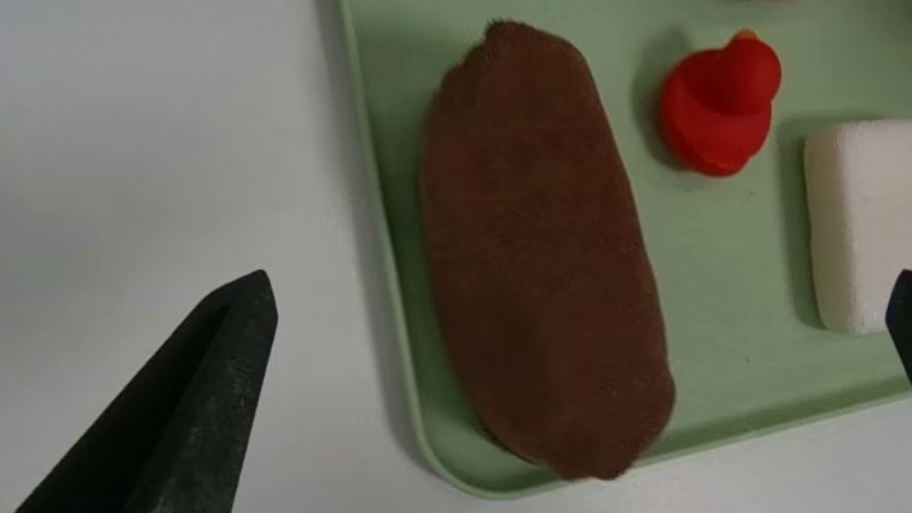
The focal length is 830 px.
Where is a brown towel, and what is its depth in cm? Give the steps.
Pixel: (535, 248)
Edge pixels: (479, 44), (593, 476)
Size in pixels = √((593 - 479)² + (476 - 44)²) = 447 px
Actual size ≈ 13.8 cm
Depth = focal length · actual size / size in pixels = 830 · 13.8 / 447 = 25.6 cm
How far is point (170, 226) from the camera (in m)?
0.276
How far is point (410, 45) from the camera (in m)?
0.298
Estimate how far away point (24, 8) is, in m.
0.263
